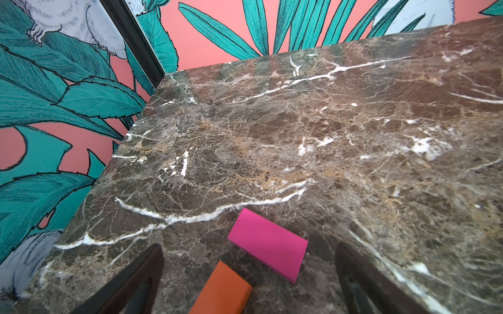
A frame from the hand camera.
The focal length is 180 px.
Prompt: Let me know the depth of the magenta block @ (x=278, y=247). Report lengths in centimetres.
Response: 13.7 centimetres, roughly.

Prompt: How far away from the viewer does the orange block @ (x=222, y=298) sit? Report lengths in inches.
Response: Maybe 4.9 inches.

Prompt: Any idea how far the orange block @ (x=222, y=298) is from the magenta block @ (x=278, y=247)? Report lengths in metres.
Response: roughly 0.051 metres

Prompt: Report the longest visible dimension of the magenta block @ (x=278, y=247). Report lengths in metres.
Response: It measures roughly 0.059 metres.

